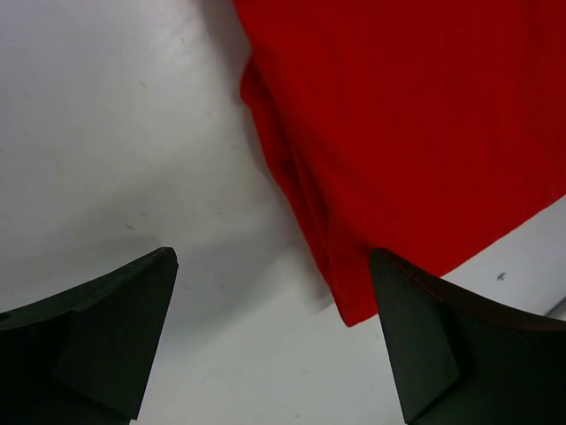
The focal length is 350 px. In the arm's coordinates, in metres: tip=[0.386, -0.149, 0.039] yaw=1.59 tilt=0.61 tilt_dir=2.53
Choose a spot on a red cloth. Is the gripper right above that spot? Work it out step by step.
Red cloth: pixel (409, 119)
Spot straight below the gripper: (249, 226)
Error right in the image: about 0.073 m
Error up in the image: about 0.053 m
Image right, in the arm's axes = (cos(yaw), sin(yaw)) = (cos(1.59), sin(1.59)) = (-0.019, 1.000)
Image up, in the arm's axes = (-sin(yaw), cos(yaw)) = (-1.000, -0.019)
Move = error right * image right + error up * image up = 0.073 * (-0.019, 1.000) + 0.053 * (-1.000, -0.019) = (-0.054, 0.072) m
Target = tip + move = (0.386, -0.149) + (-0.054, 0.072) = (0.332, -0.077) m
Distance to move = sqrt((-0.054)^2 + 0.072^2) = 0.090 m
Lined up (within 0.02 m)? 0.090 >= 0.02, so no
